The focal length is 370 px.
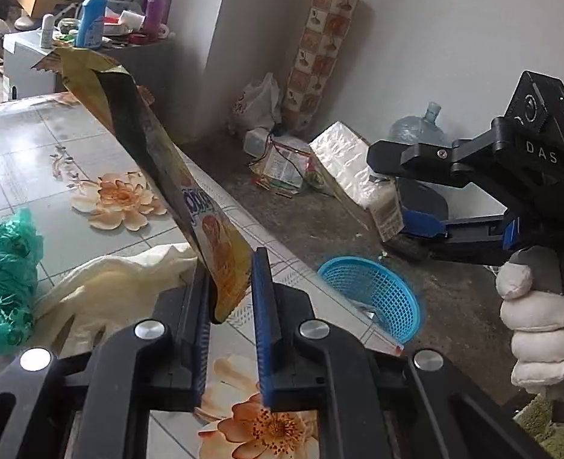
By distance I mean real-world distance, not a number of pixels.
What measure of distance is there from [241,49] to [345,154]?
4.838 ft

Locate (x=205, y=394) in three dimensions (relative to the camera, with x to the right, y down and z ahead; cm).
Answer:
(-4.9, 11.6, 23.7)

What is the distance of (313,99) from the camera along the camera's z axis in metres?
1.692

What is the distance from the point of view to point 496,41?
4.172ft

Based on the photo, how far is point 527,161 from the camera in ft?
0.455

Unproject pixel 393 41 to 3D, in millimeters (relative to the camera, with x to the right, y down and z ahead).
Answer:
(541, -839, 1506)

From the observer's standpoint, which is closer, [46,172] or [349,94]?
[46,172]

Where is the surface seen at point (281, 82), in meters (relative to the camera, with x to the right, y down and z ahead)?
(0.008, -0.709, 1.708)

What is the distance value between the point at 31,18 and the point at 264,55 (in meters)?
1.117

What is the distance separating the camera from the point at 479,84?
1.392 metres

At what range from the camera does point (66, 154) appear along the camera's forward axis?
38.5cm

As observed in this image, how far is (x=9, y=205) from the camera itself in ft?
0.957

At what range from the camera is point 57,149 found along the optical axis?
387mm

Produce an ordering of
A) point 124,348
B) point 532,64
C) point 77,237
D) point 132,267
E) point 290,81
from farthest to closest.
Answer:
point 290,81, point 532,64, point 77,237, point 132,267, point 124,348

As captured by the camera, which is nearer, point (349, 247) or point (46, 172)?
point (46, 172)

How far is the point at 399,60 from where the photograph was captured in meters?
1.529

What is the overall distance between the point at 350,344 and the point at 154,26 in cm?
141.5

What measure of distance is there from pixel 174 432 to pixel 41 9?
1.696m

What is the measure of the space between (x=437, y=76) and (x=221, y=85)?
983 mm

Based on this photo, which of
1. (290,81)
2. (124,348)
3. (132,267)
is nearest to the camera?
(124,348)

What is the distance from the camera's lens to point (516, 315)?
0.587ft

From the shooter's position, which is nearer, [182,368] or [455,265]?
[182,368]

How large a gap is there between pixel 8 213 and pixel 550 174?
41.0 cm
